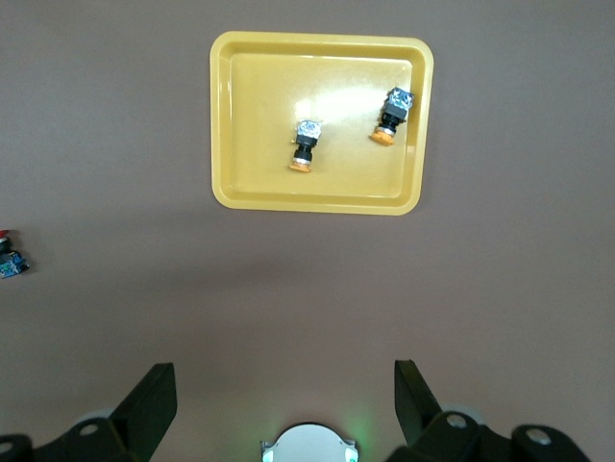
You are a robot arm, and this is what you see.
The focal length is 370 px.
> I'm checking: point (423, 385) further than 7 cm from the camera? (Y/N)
Y
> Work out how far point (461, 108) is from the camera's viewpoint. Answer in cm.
Close to 58.0 cm.
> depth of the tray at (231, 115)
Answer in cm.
Looks like 59.3 cm.
